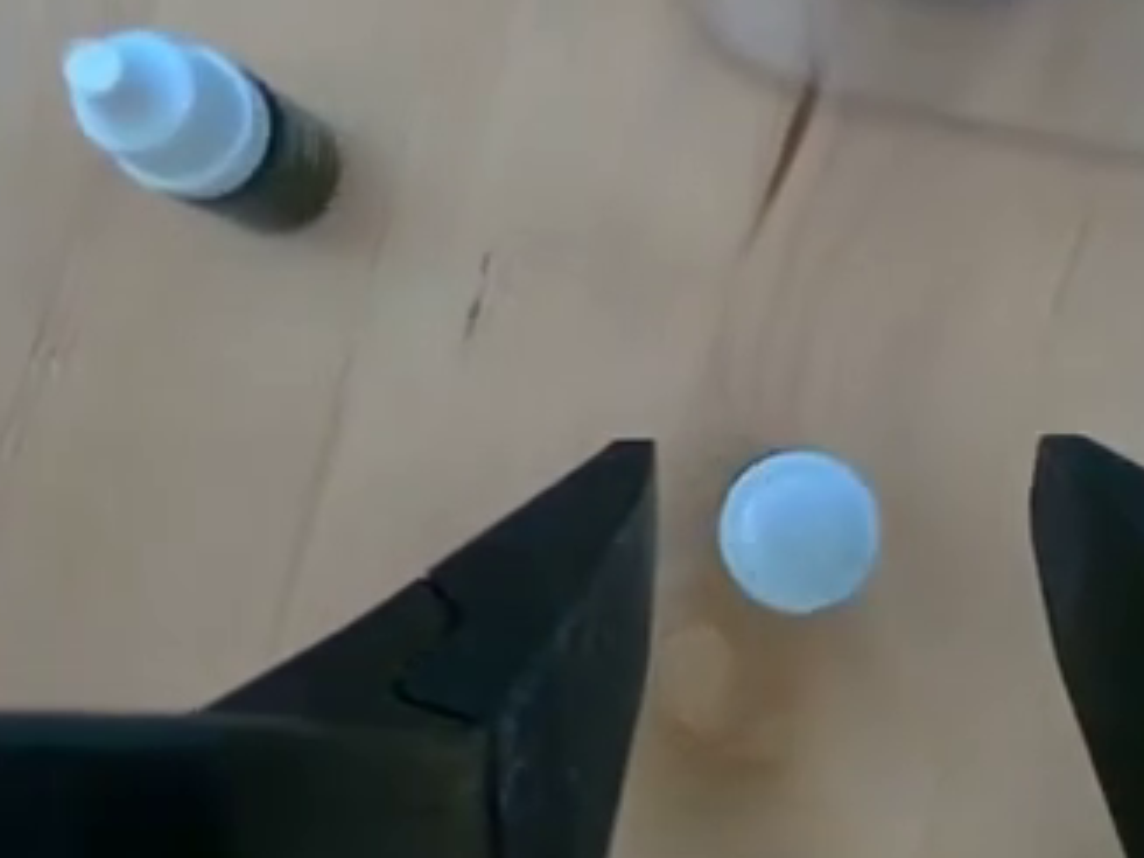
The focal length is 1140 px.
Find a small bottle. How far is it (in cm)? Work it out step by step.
Pixel: (183, 117)
Endpoints: (174, 193), (226, 56)
Span in the image = sqrt((226 - 174)**2 + (193 - 56)**2) = 147 px
Real span ~ 1.8 cm
Depth = focal length * real span / span in the image = 1140 * 1.8 / 147 = 14.0 cm
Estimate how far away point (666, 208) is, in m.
0.17
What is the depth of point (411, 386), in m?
0.16
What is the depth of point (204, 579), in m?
0.16
